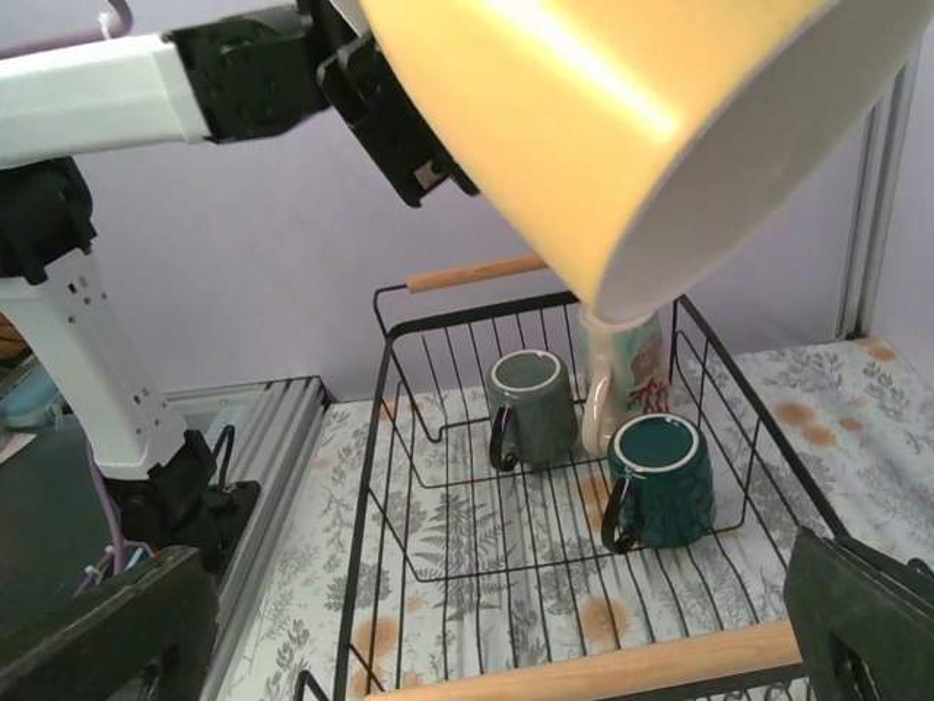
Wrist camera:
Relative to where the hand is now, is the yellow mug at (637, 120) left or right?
right
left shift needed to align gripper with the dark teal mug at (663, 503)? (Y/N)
N
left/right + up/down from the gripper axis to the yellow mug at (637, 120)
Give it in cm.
1.7 cm to the right, 6.4 cm up
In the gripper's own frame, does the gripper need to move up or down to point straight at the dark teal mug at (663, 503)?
down
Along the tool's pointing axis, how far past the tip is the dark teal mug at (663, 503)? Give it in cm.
34.3 cm
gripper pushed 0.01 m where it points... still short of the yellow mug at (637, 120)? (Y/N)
Y
